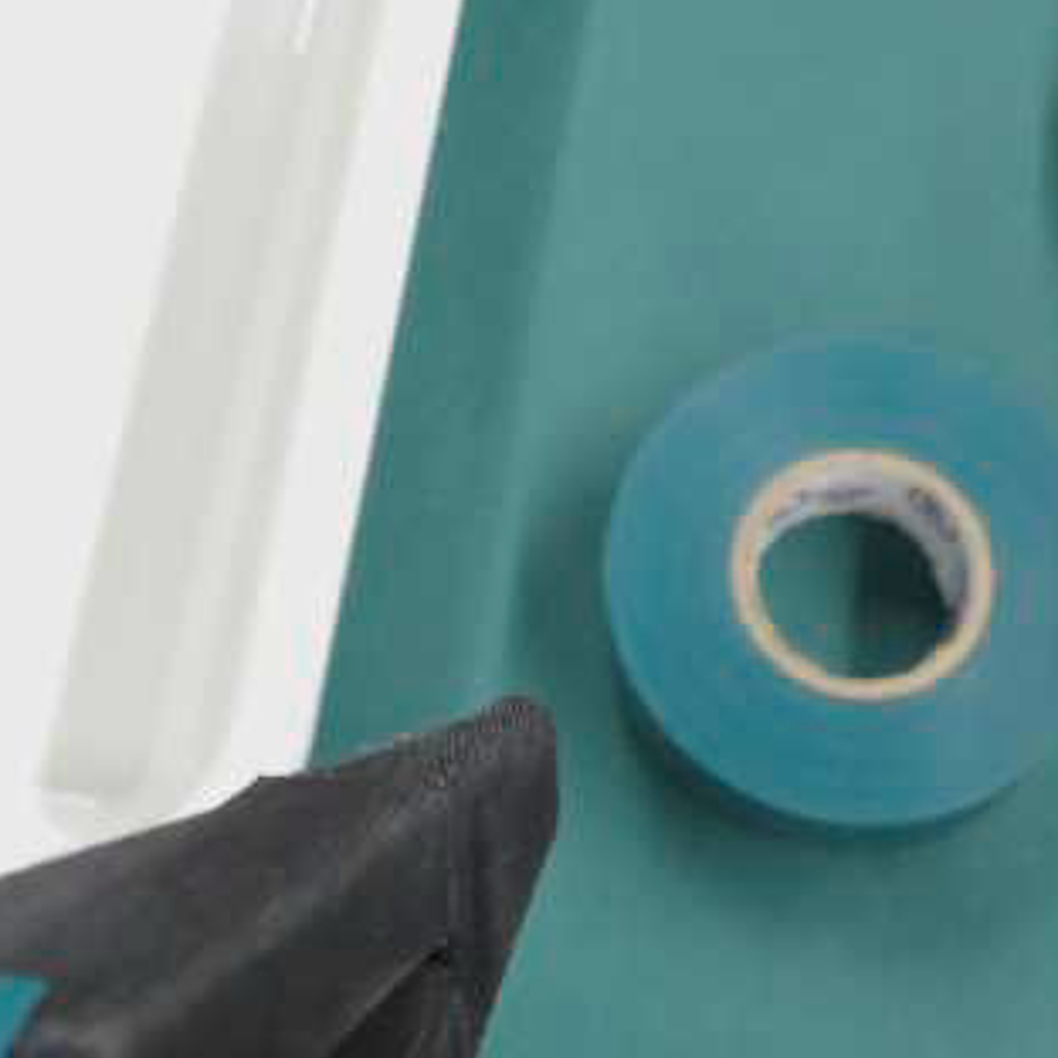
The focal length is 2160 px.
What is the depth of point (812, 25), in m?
0.346
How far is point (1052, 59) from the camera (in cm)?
35.0
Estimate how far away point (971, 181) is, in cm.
34.2
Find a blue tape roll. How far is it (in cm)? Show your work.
Location: (808, 432)
Opposite edges: (852, 344), (852, 829)
Size in pixels = 829 - 344 = 485 px
Real size ≈ 7.1 cm
Depth = focal length · real size / size in pixels = 2160 · 7.1 / 485 = 31.6 cm
